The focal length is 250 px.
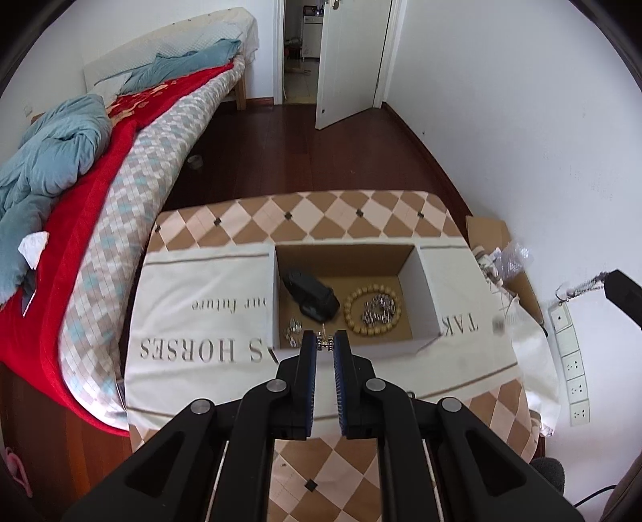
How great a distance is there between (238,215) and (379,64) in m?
1.997

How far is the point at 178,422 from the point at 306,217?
14.59 inches

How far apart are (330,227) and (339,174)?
3.045 feet

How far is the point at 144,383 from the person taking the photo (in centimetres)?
23.6

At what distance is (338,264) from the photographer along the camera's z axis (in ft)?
1.045

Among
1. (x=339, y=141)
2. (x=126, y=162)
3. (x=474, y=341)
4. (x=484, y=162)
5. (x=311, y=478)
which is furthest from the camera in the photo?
(x=339, y=141)

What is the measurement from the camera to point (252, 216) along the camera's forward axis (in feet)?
1.295

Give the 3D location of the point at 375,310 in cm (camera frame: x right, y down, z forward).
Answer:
(7.0, 5.1, 31.8)

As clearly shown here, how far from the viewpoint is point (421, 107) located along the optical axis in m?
1.274

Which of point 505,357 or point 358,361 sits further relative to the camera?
point 505,357

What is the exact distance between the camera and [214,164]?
120.7 centimetres

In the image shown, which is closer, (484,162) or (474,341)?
(474,341)

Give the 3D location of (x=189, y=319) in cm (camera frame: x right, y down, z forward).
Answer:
(-18.0, 6.3, 29.2)

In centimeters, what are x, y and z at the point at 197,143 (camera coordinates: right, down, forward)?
(-84.7, -86.8, 133.6)

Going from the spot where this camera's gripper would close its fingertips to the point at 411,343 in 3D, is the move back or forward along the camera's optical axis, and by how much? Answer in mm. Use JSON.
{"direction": "forward", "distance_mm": 105}

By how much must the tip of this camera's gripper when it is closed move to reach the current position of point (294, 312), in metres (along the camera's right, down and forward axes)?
(-0.036, 0.016, 0.180)

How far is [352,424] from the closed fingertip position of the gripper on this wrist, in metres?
0.066

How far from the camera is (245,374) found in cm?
26.4

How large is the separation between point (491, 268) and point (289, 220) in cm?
65.9

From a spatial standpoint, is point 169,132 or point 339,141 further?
point 339,141

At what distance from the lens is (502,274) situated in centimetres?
74.6

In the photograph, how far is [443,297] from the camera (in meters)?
0.339

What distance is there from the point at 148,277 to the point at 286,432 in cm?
36.5

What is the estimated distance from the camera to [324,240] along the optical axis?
0.377m

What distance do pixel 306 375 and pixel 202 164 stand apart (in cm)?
146.9

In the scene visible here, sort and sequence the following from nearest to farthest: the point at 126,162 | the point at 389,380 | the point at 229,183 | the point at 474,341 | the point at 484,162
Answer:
the point at 389,380 → the point at 474,341 → the point at 126,162 → the point at 484,162 → the point at 229,183

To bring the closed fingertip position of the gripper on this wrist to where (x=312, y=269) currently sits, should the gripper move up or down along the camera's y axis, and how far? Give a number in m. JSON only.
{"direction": "up", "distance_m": 0.038}
